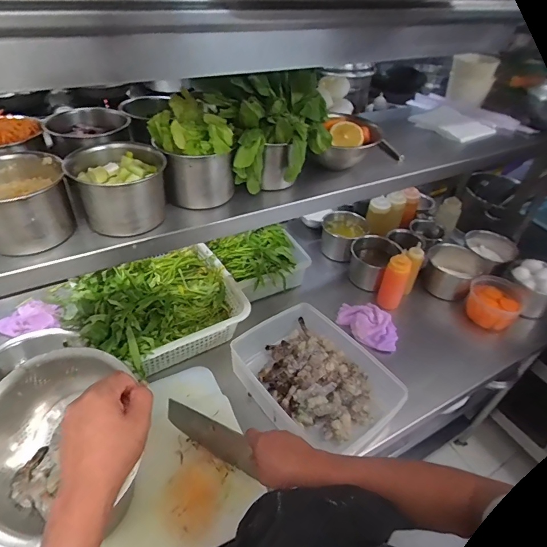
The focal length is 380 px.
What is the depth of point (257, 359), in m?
0.812
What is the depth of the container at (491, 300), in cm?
104.8
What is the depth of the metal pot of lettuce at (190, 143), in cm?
56.4
